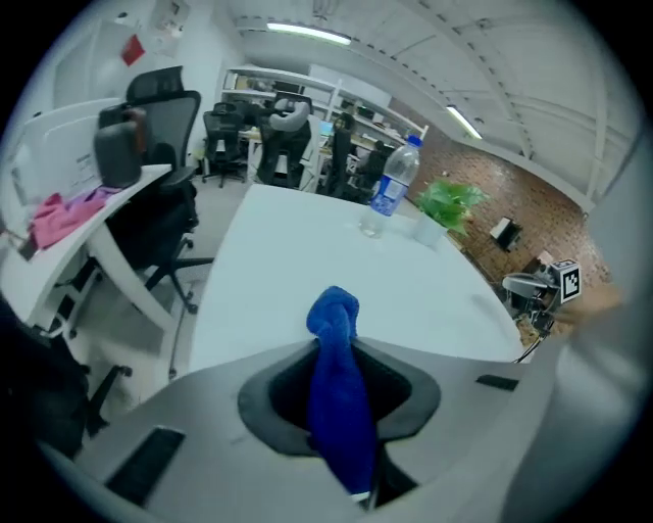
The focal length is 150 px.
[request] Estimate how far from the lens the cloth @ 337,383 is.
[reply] 8.9 cm
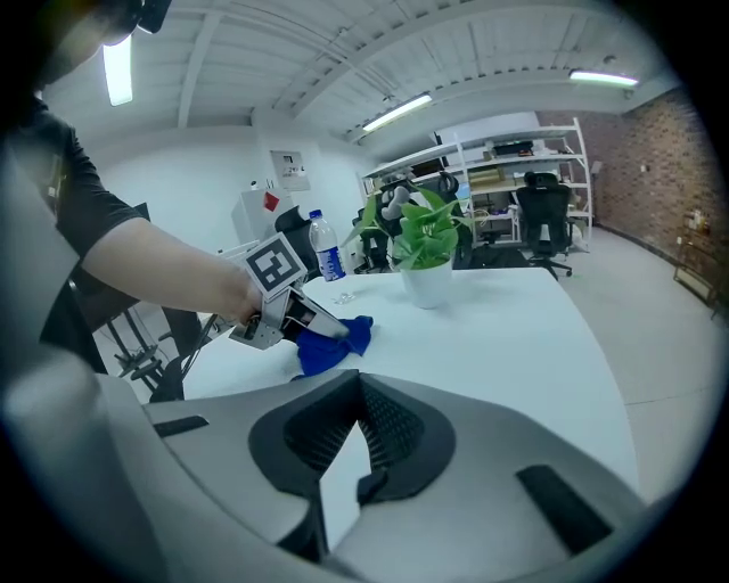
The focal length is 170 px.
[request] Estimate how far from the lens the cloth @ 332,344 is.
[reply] 25.4 cm
